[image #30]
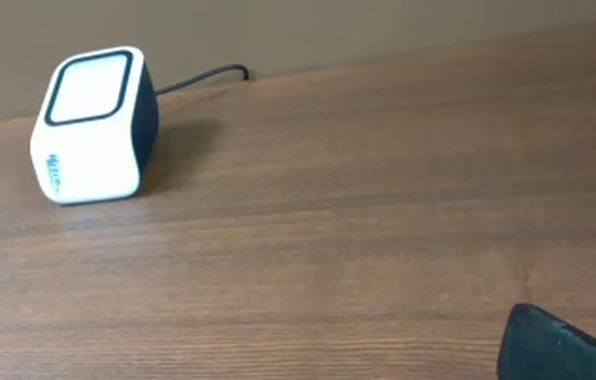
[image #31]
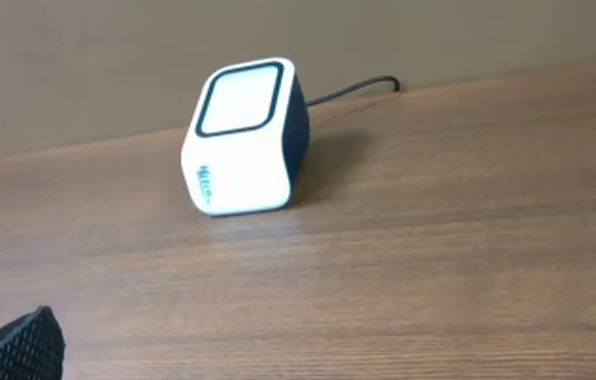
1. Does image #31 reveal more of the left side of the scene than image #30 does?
Yes
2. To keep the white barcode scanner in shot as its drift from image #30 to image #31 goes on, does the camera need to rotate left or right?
Right
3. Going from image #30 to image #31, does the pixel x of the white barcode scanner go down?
No
